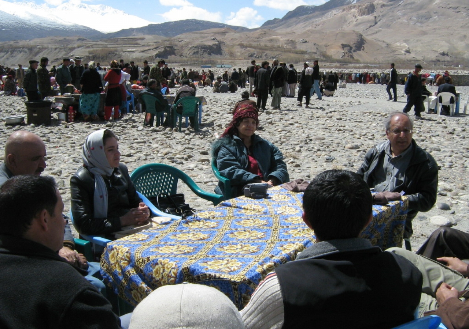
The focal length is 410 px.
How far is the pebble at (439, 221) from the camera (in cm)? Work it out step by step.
Opposite edges: (429, 221), (451, 221)
True size ≈ 25.4 cm
Size in the image = 451 - 429 = 22 px
Distance = focal length * true size / size in the image = 410 * 25.4 / 22 = 473.4 cm
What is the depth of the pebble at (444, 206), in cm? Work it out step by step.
Opposite edges: (436, 205), (450, 207)
True size ≈ 17.7 cm
Size in the image = sqrt((450 - 436)^2 + (207 - 205)^2) = 14 px
Distance = focal length * true size / size in the image = 410 * 17.7 / 14 = 518.4 cm
